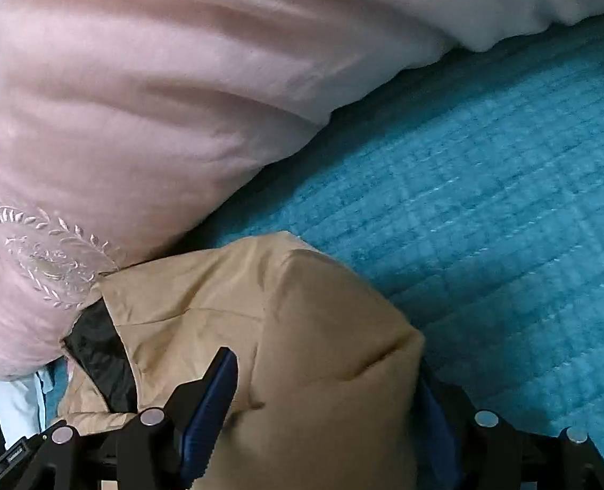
Question: Depth of the spot at pixel <232, 213> from the viewer in centimeters? Just the number.
Answer: 24.7

Question: Roughly how far is the spot at pixel <146, 289> from the spot at pixel <168, 455> in the actual scene in centimeters? Just the number.
Answer: 15.3

Question: Which is the more faraway one, the spot at pixel <200, 391> or the spot at pixel <423, 254>?
Answer: spot at pixel <423, 254>

Question: What's the depth to the spot at pixel <168, 455> in centimeters? Just the number.
Answer: 6.4

Question: Figure out whether the spot at pixel <449, 89> or the spot at pixel <146, 289> is nearer the camera.
Answer: spot at pixel <449, 89>

Question: how far the spot at pixel <91, 128> from the spot at pixel <232, 213>
Report lengths in centimeters. Just the number.
Answer: 13.1

Question: Is the spot at pixel <91, 128> less than 29 cm out from the lens? Reply YES or NO.
Answer: YES

